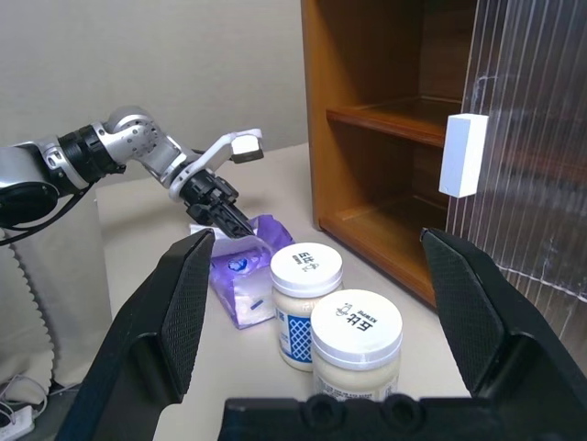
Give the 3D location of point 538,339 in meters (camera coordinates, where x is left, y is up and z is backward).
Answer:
(-0.046, -0.022, -0.065)

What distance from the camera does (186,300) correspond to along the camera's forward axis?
0.273 feet

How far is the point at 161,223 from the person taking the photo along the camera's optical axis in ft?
1.770

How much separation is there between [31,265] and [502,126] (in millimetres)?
1065

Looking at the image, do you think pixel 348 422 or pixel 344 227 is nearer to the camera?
pixel 348 422

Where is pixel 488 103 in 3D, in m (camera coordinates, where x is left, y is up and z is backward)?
(-0.130, 0.075, -0.233)

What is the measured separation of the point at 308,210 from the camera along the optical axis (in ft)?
1.797

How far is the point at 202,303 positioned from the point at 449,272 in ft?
0.212

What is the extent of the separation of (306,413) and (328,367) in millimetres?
153

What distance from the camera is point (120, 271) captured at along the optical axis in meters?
0.423

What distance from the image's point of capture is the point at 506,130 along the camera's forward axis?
0.751ft

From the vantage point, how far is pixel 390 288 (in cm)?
36.6

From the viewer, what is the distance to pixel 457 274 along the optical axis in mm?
87

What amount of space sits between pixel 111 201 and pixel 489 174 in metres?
0.588

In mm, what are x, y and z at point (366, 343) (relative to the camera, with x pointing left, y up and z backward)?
(-43, -68, -197)

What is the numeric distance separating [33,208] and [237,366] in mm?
249

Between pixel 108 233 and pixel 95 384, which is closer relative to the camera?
pixel 95 384

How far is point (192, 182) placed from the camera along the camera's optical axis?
41.4cm

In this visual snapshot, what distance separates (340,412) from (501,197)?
234mm

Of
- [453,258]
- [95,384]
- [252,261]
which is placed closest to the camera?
[95,384]

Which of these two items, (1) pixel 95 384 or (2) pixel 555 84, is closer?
(1) pixel 95 384

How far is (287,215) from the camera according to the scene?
54.1cm

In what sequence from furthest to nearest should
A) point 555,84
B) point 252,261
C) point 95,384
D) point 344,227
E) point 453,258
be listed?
point 344,227
point 252,261
point 555,84
point 453,258
point 95,384
